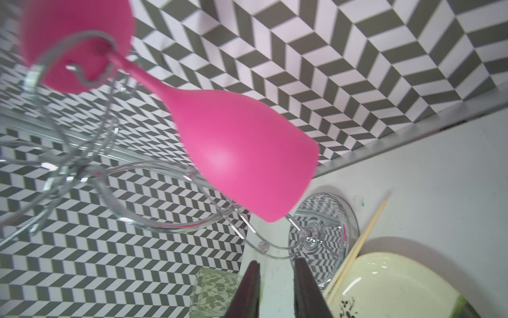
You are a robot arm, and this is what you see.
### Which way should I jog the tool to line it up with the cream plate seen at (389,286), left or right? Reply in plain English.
My answer: right.

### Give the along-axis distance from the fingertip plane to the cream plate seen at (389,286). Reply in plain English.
Approx. 6 cm.

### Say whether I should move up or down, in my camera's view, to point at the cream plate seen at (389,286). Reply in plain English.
Move the hand down.

